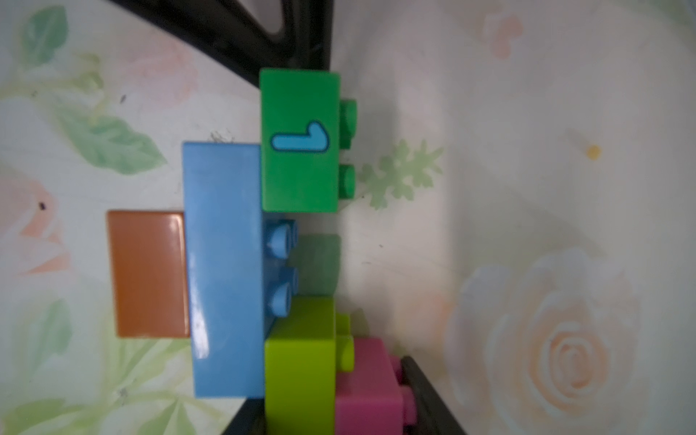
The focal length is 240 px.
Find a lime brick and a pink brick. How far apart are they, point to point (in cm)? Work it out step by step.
Lime brick: pixel (301, 357), depth ≈ 7.0 cm
Pink brick: pixel (369, 388), depth ≈ 7.5 cm
Offset in the image plane ≈ 2.3 cm
Depth offset = 7.5 - 7.0 = 0.5 cm
Straight-line distance = √(offset in the image plane² + depth offset²) = √(2.3² + 0.5²) = 2.4 cm
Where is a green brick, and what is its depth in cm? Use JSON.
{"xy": [301, 139], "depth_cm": 6.6}
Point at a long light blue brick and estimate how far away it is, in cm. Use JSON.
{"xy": [226, 264], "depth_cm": 6.6}
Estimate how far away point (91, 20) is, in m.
0.090
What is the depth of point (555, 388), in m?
0.113
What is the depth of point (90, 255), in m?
0.094
